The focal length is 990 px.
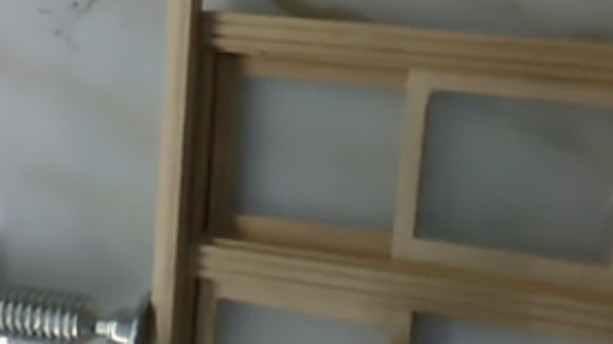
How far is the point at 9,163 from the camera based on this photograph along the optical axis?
297 mm

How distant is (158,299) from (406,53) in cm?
9.4

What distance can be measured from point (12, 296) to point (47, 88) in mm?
62

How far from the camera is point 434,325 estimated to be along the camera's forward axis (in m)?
0.275

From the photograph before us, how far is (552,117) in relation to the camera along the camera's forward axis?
25.6 cm

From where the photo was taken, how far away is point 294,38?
253 millimetres

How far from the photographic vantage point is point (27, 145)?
29.4 cm

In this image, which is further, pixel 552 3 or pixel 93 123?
pixel 93 123

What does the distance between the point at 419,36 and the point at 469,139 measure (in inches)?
1.24

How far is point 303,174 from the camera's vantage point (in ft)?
0.894

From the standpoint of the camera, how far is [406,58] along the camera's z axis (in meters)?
0.251

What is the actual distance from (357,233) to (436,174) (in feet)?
0.087

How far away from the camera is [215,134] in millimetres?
273

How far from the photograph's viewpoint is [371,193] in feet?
0.883

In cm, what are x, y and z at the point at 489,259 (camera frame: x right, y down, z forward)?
(4.7, 2.2, 26.0)

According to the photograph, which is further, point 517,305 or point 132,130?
point 132,130

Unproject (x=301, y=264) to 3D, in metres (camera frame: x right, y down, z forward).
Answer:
(-0.002, 0.024, 0.266)

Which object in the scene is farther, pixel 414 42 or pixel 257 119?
pixel 257 119

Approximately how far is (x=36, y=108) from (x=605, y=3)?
0.162m

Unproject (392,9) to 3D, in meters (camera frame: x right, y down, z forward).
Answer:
(0.023, -0.043, 0.263)

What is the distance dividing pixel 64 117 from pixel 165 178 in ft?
0.152
